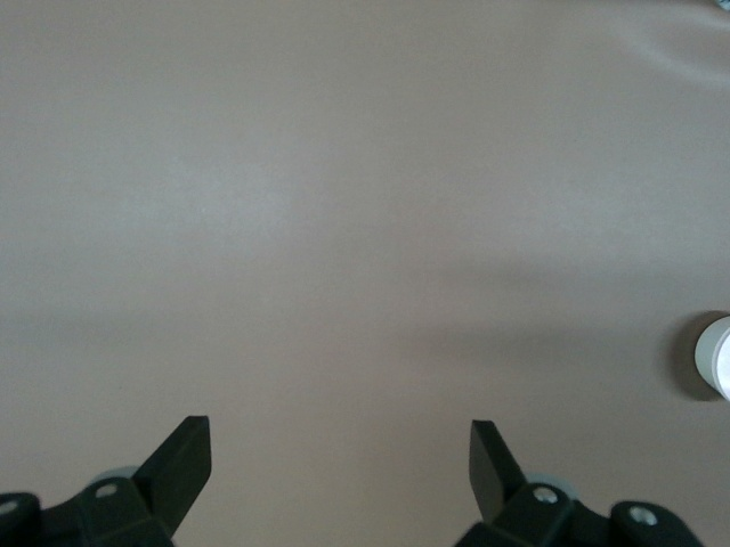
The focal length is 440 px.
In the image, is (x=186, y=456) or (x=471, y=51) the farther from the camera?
(x=471, y=51)

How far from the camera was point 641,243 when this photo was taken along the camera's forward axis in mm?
550

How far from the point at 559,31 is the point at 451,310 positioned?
364 millimetres

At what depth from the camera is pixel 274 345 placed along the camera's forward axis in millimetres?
564

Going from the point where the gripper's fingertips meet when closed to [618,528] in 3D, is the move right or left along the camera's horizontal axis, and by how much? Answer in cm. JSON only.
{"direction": "right", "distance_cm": 6.4}

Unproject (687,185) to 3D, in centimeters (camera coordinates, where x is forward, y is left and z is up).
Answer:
(54.4, -39.6, 11.6)

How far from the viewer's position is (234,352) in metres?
0.565

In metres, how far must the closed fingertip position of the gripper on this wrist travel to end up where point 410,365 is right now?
0.408

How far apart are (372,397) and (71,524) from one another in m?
0.485

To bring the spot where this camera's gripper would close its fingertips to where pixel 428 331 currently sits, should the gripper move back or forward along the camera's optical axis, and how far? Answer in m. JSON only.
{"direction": "forward", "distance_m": 0.397}

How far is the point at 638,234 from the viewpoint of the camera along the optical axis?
1.803 feet

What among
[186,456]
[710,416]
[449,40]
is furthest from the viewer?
[710,416]

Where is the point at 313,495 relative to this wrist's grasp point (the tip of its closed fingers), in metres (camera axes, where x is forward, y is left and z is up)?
(0.415, 0.063, -0.224)

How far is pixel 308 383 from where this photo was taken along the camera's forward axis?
56.8 cm

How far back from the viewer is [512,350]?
22.15 inches

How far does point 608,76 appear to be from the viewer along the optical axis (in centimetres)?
53.4

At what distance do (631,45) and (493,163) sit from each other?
218 millimetres

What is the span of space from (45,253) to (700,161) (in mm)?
830

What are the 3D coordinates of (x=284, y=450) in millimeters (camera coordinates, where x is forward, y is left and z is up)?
(575, 110, -225)

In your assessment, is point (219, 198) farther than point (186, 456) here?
Yes

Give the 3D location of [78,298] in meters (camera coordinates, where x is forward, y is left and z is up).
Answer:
(0.561, 0.372, -0.025)

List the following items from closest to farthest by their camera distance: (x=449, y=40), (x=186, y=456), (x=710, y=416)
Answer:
(x=186, y=456) < (x=449, y=40) < (x=710, y=416)

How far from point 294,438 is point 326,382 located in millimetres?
86

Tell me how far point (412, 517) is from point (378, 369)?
0.205 m

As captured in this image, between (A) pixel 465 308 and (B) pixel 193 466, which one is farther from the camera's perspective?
(A) pixel 465 308

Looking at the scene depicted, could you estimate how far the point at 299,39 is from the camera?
1.746ft

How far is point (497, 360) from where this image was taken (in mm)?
564
